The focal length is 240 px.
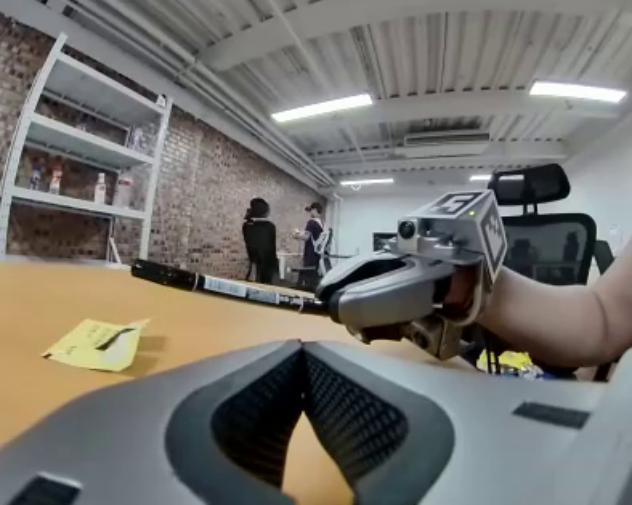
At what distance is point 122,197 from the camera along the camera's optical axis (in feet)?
4.57

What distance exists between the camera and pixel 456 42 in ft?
5.90

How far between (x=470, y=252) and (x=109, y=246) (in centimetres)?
239.0

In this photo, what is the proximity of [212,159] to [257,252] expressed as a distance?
1.64 meters

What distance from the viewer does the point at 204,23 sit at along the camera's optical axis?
1576 mm

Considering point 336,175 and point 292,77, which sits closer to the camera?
point 292,77

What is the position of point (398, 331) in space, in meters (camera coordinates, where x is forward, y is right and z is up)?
(0.224, 0.077, -0.075)

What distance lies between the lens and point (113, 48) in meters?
1.31

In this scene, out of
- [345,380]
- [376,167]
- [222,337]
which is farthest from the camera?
[376,167]

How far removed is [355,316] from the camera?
6.42 inches

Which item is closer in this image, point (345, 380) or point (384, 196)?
point (345, 380)

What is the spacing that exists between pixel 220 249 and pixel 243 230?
44.84 inches

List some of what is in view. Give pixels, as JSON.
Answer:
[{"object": "pen", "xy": [214, 284]}]

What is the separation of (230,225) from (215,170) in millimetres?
759

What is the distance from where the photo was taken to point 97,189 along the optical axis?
1.15 m

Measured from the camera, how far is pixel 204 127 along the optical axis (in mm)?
2544

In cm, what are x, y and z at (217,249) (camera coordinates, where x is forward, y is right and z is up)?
(294.8, -124.7, 2.4)

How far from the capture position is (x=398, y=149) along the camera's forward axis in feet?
13.13
